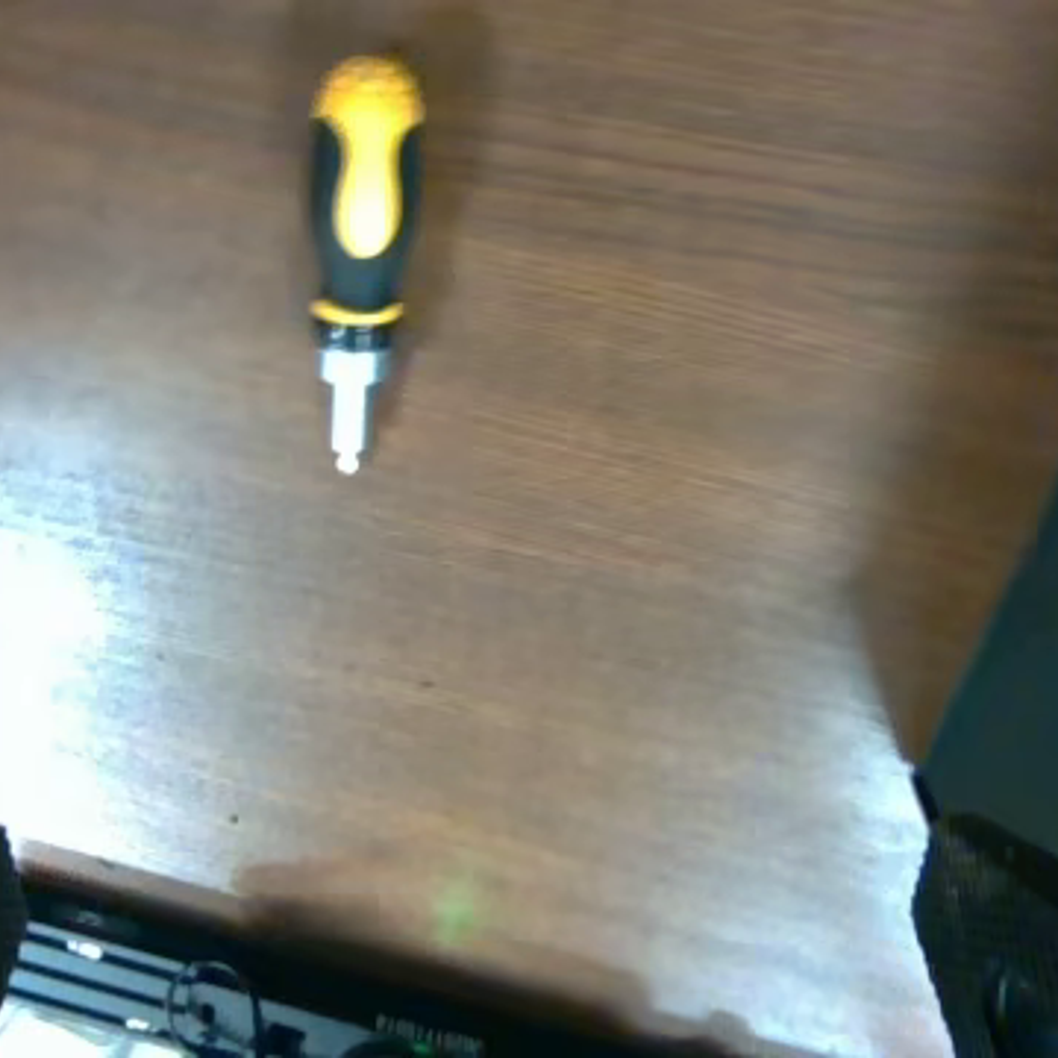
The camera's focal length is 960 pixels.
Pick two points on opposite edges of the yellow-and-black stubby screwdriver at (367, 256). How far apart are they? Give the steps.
Actual span ≈ 10.6 cm
Edges: (367, 57), (367, 439)
Span in the image = 439 - 57 = 382 px
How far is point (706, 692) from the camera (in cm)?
32.5
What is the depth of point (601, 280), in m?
0.273
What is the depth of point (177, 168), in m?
0.280
